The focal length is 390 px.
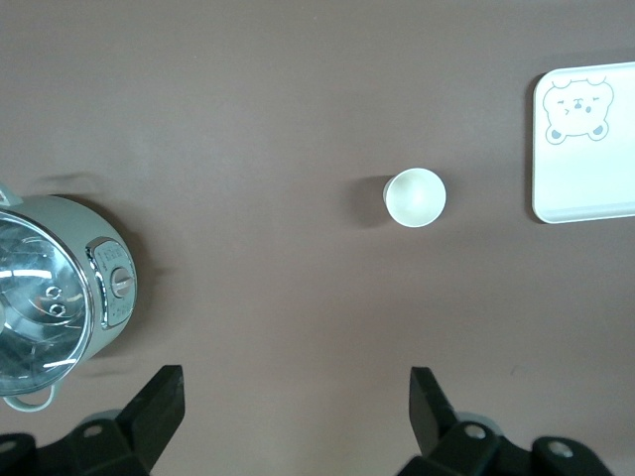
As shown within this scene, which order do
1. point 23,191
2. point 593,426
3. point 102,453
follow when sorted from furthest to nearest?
point 593,426, point 23,191, point 102,453

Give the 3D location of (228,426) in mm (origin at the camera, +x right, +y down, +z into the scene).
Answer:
(-156, 313, 647)

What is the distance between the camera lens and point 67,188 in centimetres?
56.9

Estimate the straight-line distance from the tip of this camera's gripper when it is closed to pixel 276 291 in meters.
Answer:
0.444

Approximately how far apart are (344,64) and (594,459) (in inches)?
21.41

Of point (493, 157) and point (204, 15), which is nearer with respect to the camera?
point (204, 15)

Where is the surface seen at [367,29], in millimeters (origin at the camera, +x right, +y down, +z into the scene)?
(66, -298, 534)

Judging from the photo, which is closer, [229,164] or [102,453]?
[102,453]

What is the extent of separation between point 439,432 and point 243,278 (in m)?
0.510

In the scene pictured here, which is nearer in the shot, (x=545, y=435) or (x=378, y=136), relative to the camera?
(x=378, y=136)

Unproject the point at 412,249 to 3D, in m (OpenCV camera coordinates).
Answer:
(0.141, 0.011, 0.595)

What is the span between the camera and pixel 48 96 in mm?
545

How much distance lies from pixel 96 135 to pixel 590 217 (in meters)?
0.750

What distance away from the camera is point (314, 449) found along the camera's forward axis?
65.8cm

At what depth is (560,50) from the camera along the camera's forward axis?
1.779ft

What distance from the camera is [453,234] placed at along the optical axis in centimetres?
59.1

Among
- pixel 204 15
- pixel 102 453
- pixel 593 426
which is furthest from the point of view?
pixel 593 426

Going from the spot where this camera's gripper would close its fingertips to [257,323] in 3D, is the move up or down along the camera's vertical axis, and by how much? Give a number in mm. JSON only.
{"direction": "down", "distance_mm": 68}

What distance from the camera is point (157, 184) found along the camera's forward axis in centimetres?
57.0

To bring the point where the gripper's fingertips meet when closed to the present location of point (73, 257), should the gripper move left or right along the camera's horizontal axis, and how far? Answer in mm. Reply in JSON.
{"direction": "left", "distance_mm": 282}

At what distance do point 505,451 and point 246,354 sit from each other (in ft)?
1.844

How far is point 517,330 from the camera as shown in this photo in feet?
2.040

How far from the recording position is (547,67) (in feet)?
1.793

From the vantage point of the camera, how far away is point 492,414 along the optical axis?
0.649 m

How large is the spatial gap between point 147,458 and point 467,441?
0.099 meters

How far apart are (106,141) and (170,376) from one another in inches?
20.75

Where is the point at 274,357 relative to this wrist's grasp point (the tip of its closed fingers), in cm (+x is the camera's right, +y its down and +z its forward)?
(-6.5, 12.5, 46.0)
